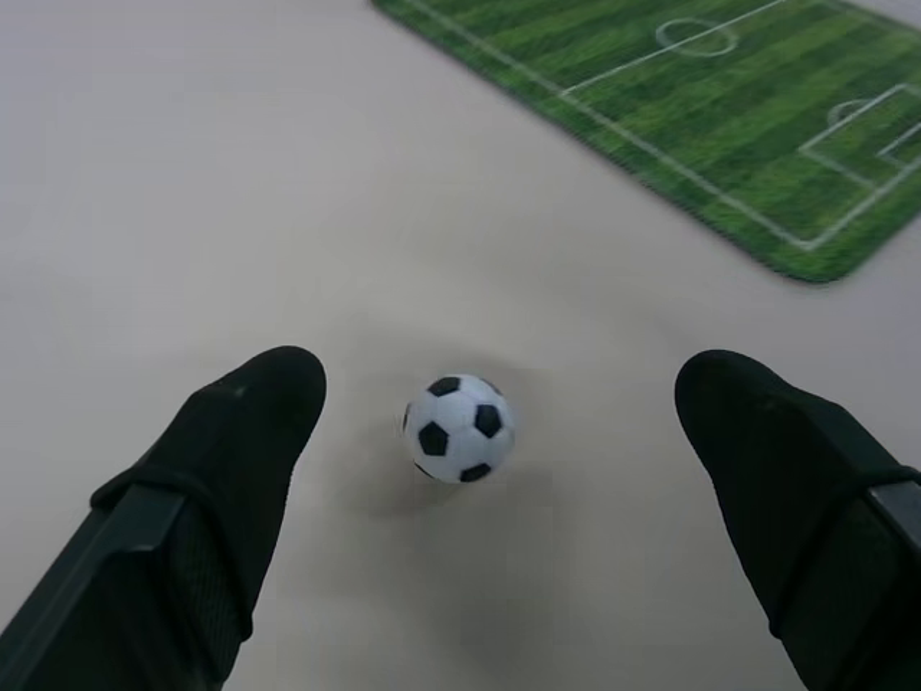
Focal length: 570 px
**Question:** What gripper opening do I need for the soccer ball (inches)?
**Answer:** 0.8

